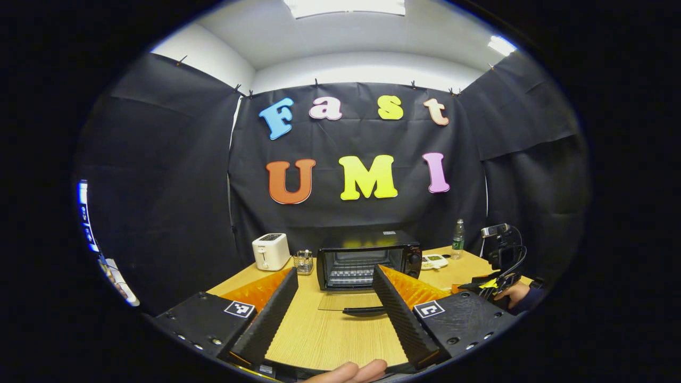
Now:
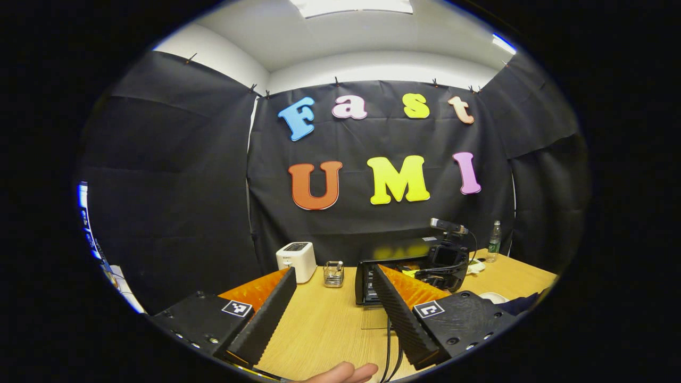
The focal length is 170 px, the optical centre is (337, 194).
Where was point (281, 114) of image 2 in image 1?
[262, 113]
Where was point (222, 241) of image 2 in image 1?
[205, 233]
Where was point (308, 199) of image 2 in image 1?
[284, 194]
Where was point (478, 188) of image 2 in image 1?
[446, 187]
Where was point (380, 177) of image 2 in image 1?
[350, 175]
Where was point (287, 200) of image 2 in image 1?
[264, 195]
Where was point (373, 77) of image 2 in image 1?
[352, 79]
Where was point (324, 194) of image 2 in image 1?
[298, 189]
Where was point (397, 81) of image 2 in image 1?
[375, 83]
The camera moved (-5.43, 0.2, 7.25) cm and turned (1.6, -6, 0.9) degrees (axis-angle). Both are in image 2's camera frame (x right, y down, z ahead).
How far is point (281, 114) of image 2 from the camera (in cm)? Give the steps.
Match in image 1: (262, 113)
Lens distortion: too large to triangulate
Depth ≈ 95.7 cm
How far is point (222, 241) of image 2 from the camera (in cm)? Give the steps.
Match in image 1: (205, 233)
Lens distortion: too large to triangulate
Depth ≈ 67.1 cm
